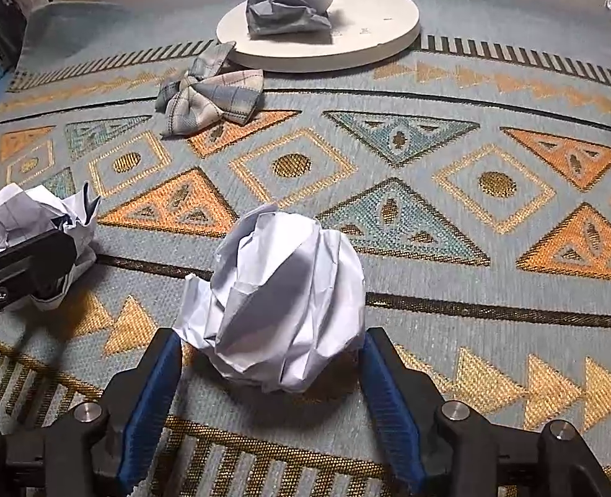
### Depth estimate for point x=62, y=377, please. In centimetres, please. Leave out the unit.
13.1

### Depth check: is point x=116, y=82 in front of point x=199, y=185 from the camera's point of view? Answer yes or no.
No.

### Tell me whether point x=294, y=430 is closer to the camera than point x=511, y=15. Answer yes or no.
Yes.

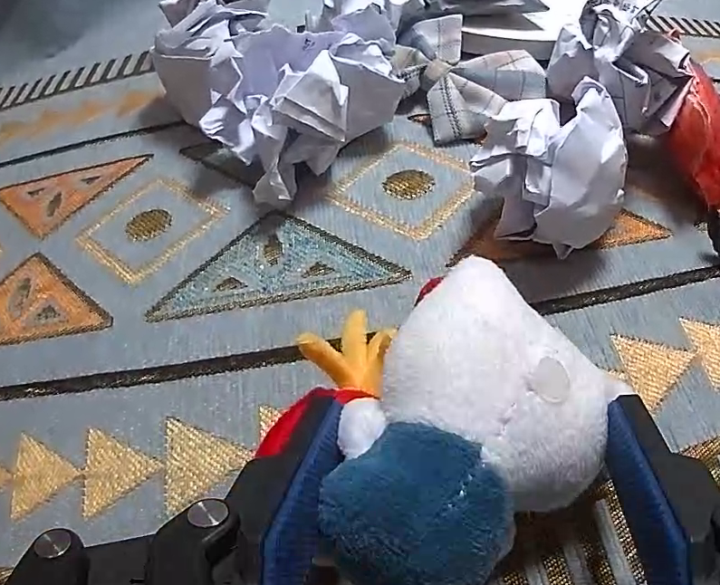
### Depth estimate for point x=456, y=456, please. In centimetres, please. Leave out the unit.
9.6

### Depth check: is point x=524, y=218 in front of point x=444, y=197 from the camera's point of view? Answer yes or no.
Yes.

### Tell me whether point x=264, y=191 is closer to the camera than point x=63, y=391. Answer yes or no.
No.

